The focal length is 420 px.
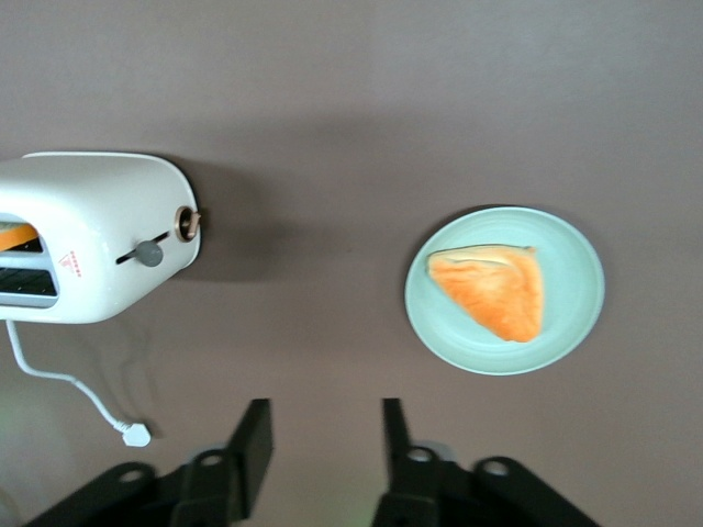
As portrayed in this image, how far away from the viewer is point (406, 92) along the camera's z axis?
1.319 feet

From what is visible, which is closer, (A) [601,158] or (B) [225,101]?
(A) [601,158]

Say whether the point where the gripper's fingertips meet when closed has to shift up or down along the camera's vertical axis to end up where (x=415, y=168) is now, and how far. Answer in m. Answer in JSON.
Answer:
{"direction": "up", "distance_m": 0.151}

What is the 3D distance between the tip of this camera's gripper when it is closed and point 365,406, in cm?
42.8

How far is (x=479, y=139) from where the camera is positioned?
0.41 meters

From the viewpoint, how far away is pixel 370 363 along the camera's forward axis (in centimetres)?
53.1

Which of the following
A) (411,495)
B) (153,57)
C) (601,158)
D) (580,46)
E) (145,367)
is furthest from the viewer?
(145,367)

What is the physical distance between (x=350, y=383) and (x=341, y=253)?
181 mm

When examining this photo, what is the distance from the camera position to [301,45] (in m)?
0.40

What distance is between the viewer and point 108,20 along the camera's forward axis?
41.8 centimetres

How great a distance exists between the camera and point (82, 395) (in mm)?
636

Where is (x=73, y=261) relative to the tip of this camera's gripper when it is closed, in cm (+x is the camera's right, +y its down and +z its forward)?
(-22.3, -5.5, 18.9)

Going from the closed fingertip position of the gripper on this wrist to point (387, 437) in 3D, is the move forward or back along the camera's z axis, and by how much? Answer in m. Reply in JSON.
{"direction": "back", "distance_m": 0.032}

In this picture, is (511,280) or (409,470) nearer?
(409,470)

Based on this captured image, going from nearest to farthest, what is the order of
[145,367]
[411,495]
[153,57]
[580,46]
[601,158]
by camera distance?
1. [411,495]
2. [580,46]
3. [601,158]
4. [153,57]
5. [145,367]

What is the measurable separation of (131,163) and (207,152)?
0.08 m

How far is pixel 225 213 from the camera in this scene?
0.48 metres

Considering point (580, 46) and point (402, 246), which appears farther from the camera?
point (402, 246)

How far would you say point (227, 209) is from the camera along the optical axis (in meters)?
0.48

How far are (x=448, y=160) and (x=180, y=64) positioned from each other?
28.7cm

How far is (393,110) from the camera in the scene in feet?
1.35

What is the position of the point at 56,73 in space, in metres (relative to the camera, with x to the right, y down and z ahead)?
(-0.321, -0.205, 0.448)

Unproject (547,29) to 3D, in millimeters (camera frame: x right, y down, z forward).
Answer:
(166, -205, 365)

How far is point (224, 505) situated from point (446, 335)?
423 millimetres

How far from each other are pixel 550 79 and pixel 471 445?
0.45 m

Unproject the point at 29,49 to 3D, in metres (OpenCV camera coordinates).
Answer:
(-0.345, -0.227, 0.443)

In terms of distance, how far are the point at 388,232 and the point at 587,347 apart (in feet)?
0.86
